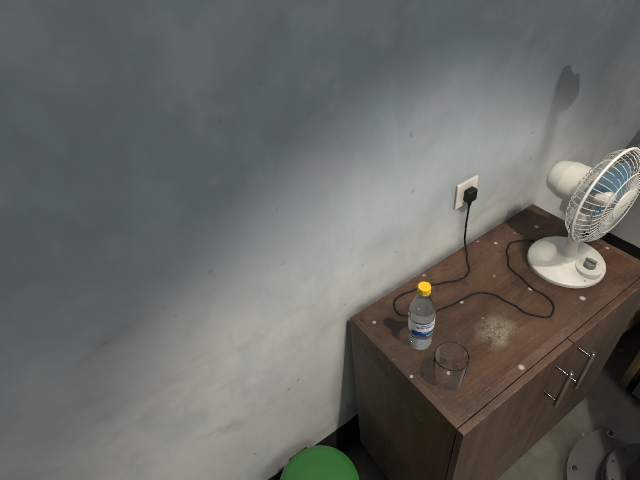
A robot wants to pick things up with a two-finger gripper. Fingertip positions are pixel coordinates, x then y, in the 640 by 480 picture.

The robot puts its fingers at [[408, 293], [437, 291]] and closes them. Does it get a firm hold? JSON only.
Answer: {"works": true}

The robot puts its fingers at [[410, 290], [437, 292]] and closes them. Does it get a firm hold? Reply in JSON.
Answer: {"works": true}

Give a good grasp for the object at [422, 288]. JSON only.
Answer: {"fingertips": [[412, 294], [434, 296]]}

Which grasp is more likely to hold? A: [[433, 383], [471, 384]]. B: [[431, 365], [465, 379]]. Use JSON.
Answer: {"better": "B", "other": "slips"}

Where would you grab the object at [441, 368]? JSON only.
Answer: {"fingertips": [[430, 369], [466, 379]]}

